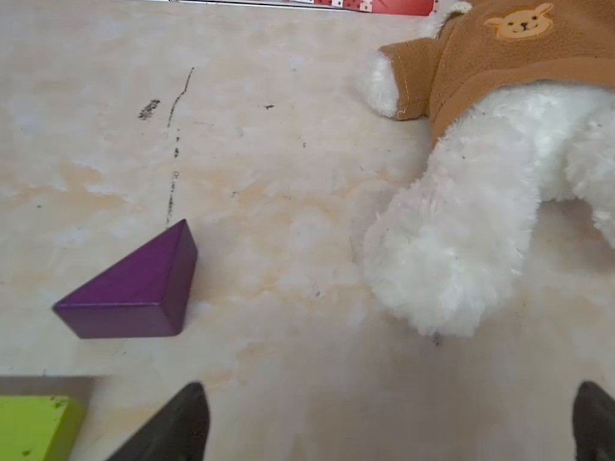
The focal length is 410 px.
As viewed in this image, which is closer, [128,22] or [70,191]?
[70,191]

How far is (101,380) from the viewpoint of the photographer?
0.640 ft

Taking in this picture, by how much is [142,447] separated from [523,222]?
0.151 meters

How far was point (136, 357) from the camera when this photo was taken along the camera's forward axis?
19.9cm

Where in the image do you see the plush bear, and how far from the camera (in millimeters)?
(553, 106), 185 millimeters

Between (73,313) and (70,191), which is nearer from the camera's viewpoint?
(73,313)

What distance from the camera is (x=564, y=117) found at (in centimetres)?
18.5

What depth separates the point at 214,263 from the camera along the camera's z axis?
224 mm

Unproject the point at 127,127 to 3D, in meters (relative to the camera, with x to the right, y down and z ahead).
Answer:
(-0.113, -0.064, 0.284)

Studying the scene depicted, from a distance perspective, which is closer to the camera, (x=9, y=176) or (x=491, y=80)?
(x=491, y=80)

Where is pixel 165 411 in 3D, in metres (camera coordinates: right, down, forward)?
(-0.028, 0.034, 0.096)

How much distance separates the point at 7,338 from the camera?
20.7 centimetres

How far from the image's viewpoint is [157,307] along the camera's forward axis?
0.183m

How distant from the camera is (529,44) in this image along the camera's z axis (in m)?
0.200

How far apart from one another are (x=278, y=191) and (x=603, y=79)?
0.616 ft

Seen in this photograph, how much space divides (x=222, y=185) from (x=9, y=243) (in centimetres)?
10.3

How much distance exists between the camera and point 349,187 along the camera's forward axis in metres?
0.250

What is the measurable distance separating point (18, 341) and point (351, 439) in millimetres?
148
